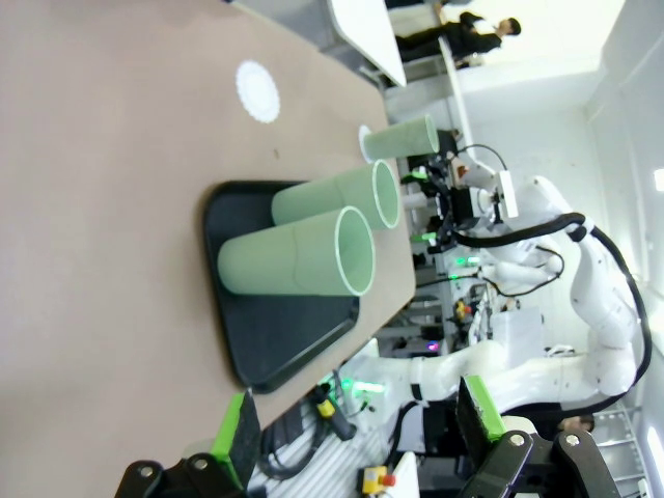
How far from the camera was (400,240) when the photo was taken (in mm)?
981

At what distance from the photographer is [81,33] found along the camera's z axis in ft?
0.857

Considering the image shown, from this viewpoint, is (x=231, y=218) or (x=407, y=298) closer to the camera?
(x=231, y=218)

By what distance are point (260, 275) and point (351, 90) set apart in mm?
616

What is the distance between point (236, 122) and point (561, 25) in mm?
4262

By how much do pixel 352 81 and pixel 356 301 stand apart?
519 millimetres

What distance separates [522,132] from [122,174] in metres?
4.690

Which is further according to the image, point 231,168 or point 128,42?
point 231,168

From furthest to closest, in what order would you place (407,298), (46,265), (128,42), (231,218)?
(407,298) → (231,218) → (128,42) → (46,265)

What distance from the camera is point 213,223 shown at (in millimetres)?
413

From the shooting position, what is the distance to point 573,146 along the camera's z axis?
383.2 cm

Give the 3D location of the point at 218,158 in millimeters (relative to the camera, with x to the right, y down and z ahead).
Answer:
(-137, -117, 432)

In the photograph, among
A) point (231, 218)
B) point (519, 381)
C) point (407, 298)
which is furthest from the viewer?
point (407, 298)

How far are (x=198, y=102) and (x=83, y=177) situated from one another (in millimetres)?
185

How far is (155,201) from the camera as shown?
34.6cm

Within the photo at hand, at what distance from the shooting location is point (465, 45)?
2.925m

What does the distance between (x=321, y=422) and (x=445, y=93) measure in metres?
3.469

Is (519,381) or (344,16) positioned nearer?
(519,381)

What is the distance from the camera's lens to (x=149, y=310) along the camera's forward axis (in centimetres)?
32.8

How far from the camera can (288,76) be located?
592 mm

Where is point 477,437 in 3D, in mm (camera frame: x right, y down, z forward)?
(45, 57, 102)

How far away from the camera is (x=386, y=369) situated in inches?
36.42

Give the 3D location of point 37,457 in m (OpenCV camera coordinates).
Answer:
(-0.231, 0.159, 0.198)
